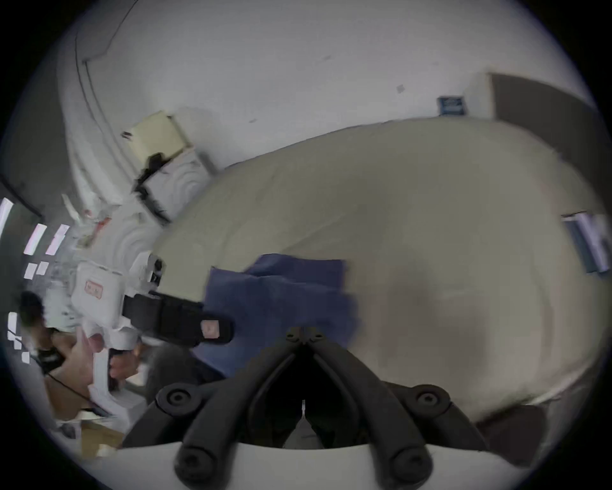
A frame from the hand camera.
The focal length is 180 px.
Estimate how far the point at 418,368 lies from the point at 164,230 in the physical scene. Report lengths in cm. 137.7 cm
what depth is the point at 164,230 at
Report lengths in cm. 97.4 cm
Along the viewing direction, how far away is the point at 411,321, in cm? 17.1 cm
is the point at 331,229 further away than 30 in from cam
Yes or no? no
